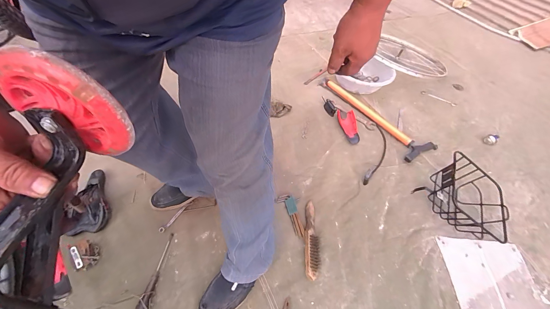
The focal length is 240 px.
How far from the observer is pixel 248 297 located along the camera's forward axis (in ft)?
2.290

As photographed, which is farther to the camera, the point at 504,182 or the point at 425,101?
the point at 425,101

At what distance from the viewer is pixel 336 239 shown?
0.827m

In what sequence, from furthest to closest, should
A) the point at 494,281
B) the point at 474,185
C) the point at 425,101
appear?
1. the point at 425,101
2. the point at 474,185
3. the point at 494,281

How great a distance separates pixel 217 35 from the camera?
31.9 cm

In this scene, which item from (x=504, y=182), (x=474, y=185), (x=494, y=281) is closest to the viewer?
(x=494, y=281)

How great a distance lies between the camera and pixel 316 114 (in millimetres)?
1209

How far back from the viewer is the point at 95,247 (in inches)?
27.44

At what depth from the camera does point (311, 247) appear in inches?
30.08

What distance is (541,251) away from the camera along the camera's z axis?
2.762ft

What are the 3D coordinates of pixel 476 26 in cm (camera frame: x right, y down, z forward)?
(168.5, -107.7, 203.4)

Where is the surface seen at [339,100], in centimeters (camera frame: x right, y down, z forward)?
(34.0, -28.5, 128.4)

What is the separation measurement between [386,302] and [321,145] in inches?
24.14

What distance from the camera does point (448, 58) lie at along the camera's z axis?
68.10 inches

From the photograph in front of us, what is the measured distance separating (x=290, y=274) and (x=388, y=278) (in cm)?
30.5

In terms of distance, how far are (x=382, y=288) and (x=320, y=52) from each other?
1.423 m

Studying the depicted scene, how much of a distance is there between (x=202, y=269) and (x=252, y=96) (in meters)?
0.590

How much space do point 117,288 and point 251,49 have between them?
729mm

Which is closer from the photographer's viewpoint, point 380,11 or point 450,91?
point 380,11

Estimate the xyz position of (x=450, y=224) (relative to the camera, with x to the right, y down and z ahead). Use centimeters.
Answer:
(63.0, 25.0, 86.8)

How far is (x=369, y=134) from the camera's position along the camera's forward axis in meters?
1.169

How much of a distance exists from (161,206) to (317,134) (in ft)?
2.339

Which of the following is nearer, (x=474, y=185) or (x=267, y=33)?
(x=267, y=33)
